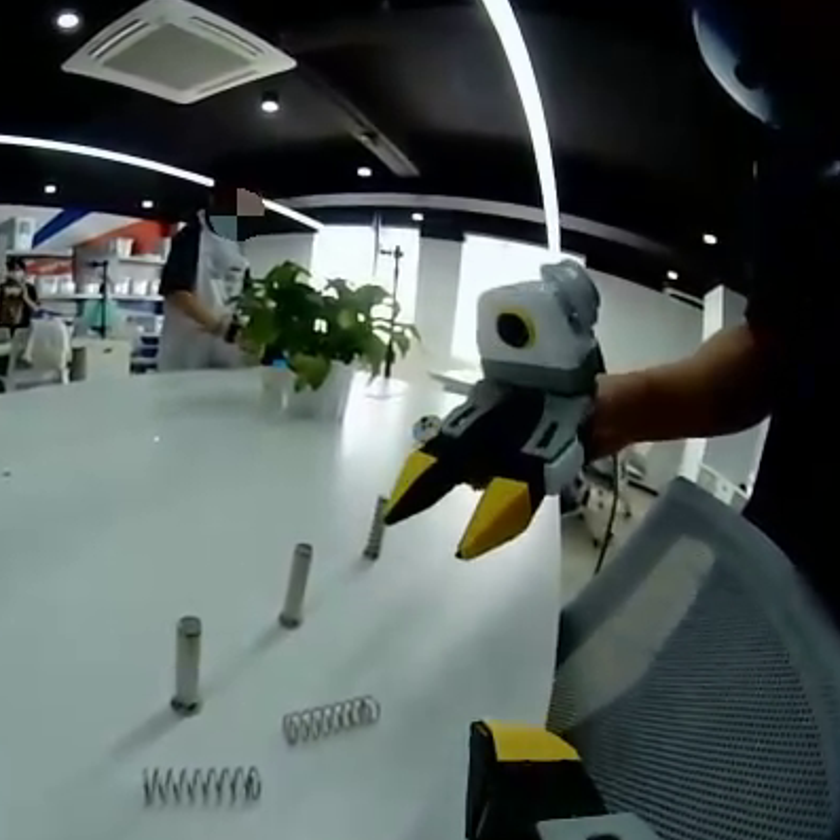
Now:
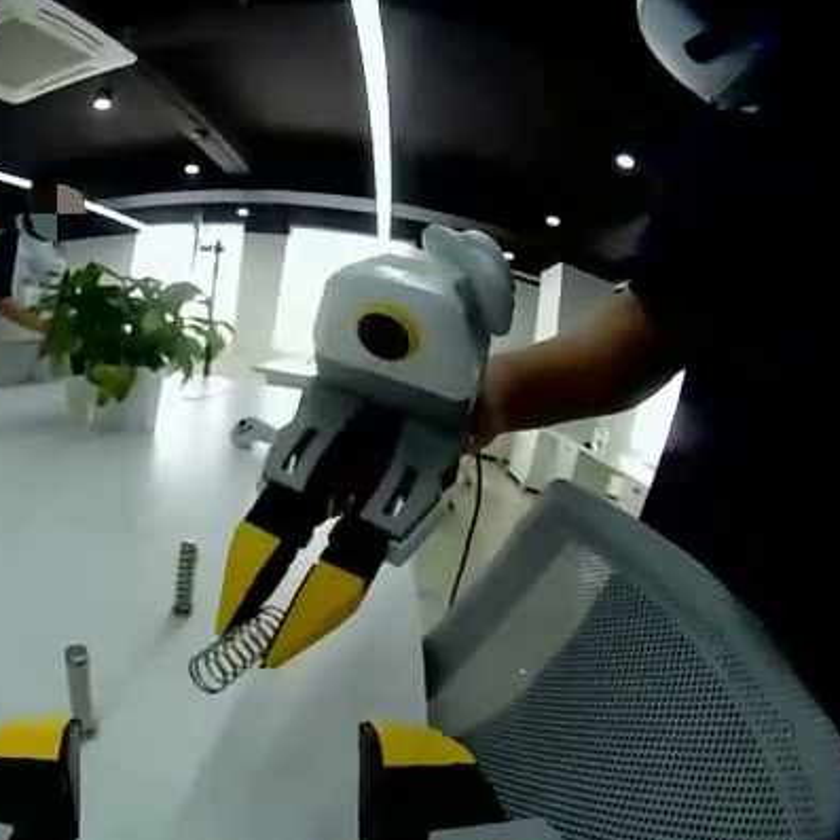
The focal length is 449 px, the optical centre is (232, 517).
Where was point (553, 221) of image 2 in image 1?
[710, 239]
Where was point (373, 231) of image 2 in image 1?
[544, 242]
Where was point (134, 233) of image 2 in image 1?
[312, 233]
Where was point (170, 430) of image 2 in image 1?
[356, 422]
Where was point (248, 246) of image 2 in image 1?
[424, 251]
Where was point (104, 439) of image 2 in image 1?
[297, 422]
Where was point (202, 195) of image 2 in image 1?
[375, 198]
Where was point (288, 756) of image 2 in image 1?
[442, 669]
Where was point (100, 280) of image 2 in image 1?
[297, 277]
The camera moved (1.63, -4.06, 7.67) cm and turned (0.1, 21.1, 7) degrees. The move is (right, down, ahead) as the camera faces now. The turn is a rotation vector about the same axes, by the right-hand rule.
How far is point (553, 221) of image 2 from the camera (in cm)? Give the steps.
Same point in image 1: (710, 239)
Lens distortion: too large to triangulate
Depth by eye ≈ 290.4 cm
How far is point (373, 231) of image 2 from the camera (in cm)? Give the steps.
Same point in image 1: (544, 242)
Lens distortion: too large to triangulate
Depth by eye ≈ 429.8 cm
